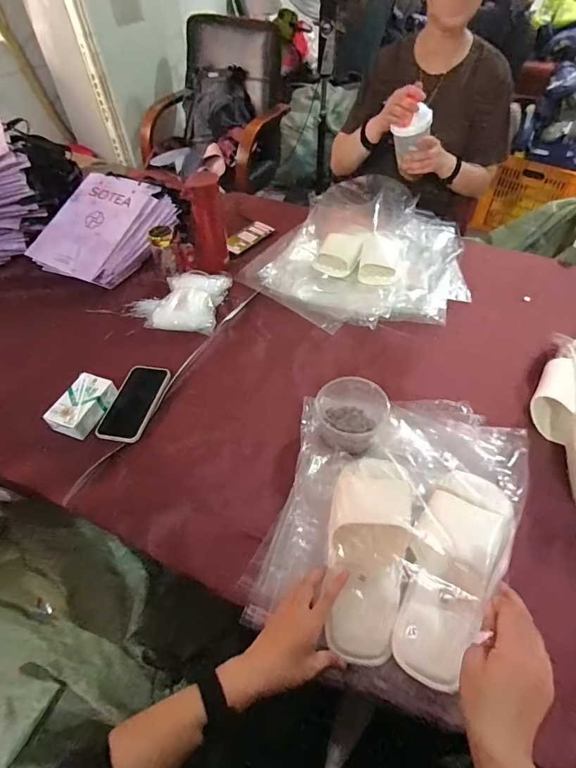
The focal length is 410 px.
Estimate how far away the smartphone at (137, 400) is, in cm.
74.8
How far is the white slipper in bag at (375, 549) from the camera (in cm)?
54.7
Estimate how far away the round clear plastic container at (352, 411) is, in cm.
67.4
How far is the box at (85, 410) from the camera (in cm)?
73.1
